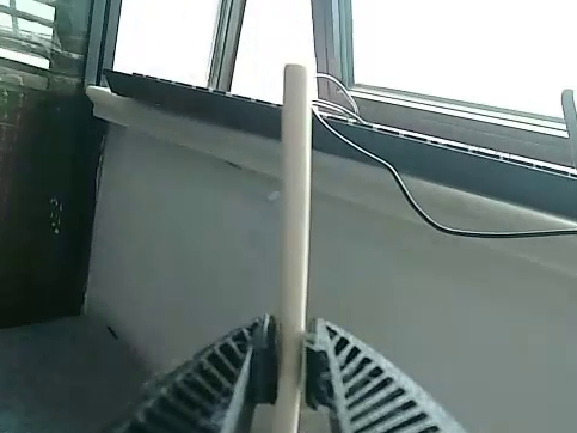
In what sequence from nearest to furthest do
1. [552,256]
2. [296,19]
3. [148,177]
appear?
[552,256] < [148,177] < [296,19]

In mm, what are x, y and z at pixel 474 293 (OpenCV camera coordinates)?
(125, 52, 357)

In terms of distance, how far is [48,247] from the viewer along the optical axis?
63.7 centimetres

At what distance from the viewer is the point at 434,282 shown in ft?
1.233

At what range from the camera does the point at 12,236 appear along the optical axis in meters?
0.608

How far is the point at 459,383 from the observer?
0.368 m

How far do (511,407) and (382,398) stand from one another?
0.294 m

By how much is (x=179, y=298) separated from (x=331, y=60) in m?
0.447

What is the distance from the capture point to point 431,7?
73.5 centimetres

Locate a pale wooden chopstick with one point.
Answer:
(295, 218)

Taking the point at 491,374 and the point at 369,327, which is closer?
the point at 491,374

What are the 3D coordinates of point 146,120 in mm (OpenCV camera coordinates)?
(-138, -93, 534)

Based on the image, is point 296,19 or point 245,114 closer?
point 245,114

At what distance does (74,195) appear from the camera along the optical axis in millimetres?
640

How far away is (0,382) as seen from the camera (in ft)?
1.691

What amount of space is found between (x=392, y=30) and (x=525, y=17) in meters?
0.186

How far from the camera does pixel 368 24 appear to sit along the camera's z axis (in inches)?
31.63

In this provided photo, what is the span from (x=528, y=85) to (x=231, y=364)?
70.2 centimetres
